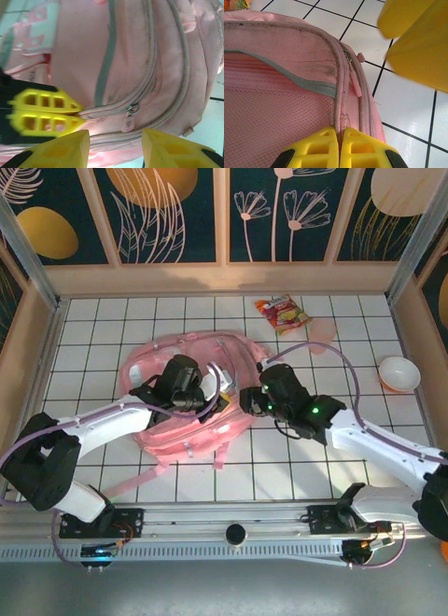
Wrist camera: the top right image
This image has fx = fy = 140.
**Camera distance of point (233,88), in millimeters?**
109 mm

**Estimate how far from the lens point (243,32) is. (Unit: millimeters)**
118 mm

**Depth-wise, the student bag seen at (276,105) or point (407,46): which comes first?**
point (407,46)

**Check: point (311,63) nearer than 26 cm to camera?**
yep

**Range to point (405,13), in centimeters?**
8.4 cm

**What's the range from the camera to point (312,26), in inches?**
4.3 in

